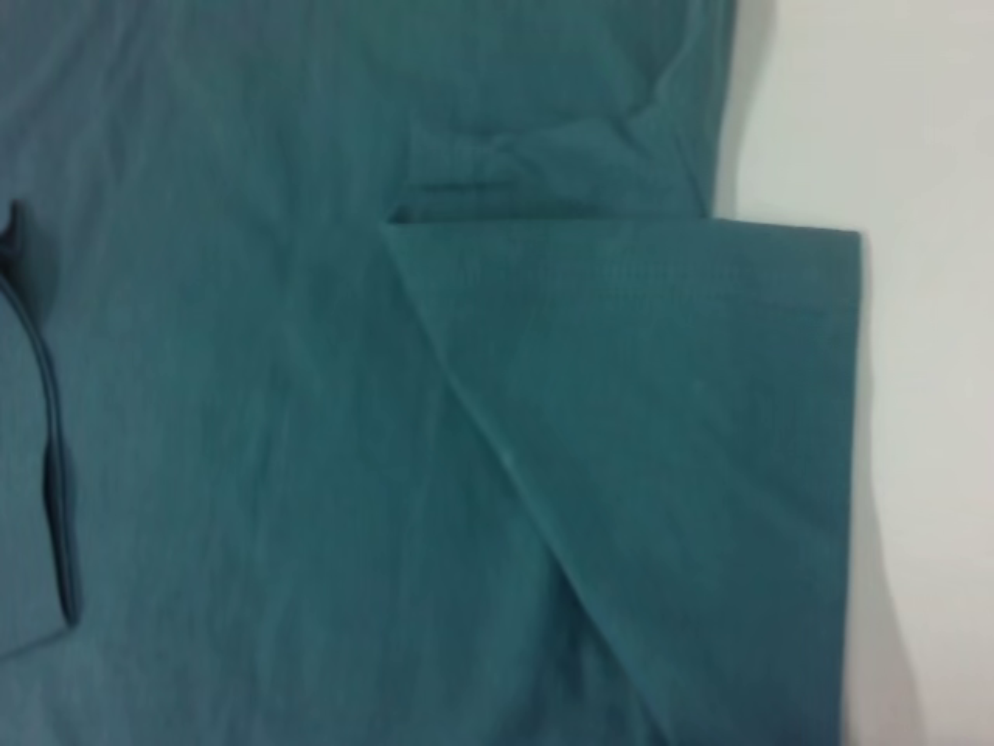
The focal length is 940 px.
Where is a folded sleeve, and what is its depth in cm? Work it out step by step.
Location: (701, 451)
Edges: (625, 223), (625, 670)
Size in the image = 670 − 223 = 447 px
Physical size ≈ 12.0 cm
Depth = focal length × physical size ÷ size in the image = 940 × 12.0 ÷ 447 = 25.2 cm
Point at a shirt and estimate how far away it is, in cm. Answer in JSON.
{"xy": [280, 404], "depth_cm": 29.1}
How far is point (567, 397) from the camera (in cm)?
25.3
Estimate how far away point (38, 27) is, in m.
0.41
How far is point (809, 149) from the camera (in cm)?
25.7
